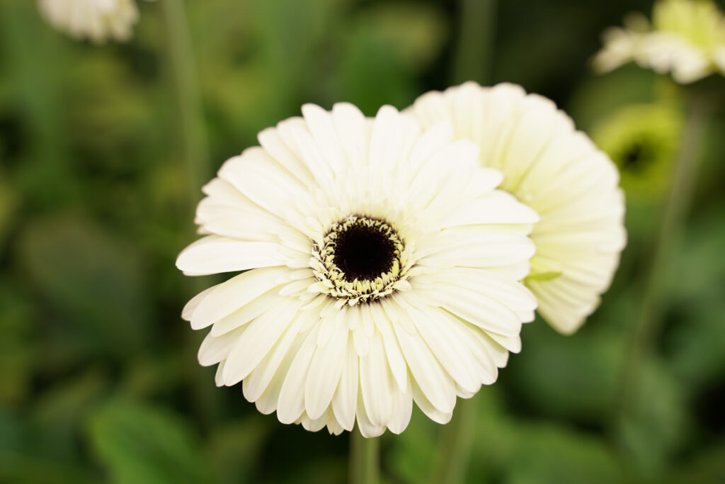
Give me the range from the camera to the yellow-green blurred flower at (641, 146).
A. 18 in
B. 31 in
A. 18 in
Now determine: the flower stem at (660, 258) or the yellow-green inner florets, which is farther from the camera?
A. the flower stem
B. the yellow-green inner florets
A. the flower stem
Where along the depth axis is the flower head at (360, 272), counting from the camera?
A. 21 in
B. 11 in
B. 11 in
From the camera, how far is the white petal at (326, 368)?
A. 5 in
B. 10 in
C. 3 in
B. 10 in
